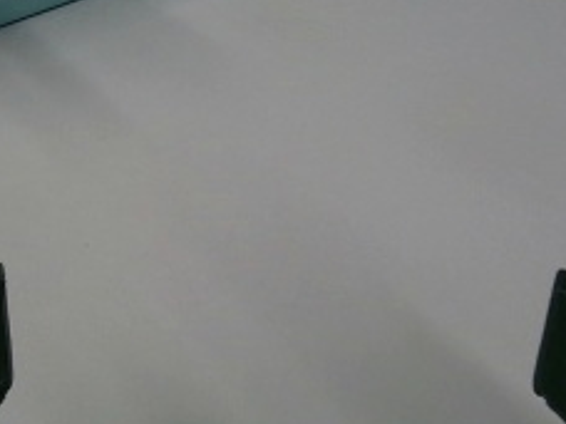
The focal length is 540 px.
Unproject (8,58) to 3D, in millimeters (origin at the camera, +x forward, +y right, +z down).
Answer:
(332, -176, -99)

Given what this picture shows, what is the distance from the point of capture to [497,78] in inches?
12.34

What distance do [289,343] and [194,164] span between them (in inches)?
4.22

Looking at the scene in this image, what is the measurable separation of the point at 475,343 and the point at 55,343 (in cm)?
15.1

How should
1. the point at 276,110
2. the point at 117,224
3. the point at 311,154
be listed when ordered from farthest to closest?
1. the point at 276,110
2. the point at 311,154
3. the point at 117,224

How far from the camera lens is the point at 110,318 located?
19.8 centimetres

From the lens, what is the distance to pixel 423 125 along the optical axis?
0.283 meters

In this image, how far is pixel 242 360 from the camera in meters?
0.187

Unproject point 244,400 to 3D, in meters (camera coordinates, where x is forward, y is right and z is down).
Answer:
(0.177, -0.013, 0.063)

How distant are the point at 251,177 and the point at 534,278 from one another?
0.406 feet

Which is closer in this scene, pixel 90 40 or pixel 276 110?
pixel 276 110

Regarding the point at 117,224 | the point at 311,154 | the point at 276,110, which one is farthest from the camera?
the point at 276,110

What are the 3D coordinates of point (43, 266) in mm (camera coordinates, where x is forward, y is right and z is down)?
(215, -101, 23)

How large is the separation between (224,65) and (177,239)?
0.139 metres

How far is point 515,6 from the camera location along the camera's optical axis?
1.228 feet

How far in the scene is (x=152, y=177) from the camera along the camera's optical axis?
25.4cm

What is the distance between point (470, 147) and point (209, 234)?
0.133 metres

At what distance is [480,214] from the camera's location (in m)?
0.239

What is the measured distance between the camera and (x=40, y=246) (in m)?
0.223

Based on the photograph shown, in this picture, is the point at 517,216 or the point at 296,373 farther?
the point at 517,216

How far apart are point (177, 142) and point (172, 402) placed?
5.53 inches

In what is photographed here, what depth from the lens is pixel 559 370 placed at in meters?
0.078

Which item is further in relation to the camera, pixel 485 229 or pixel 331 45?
pixel 331 45
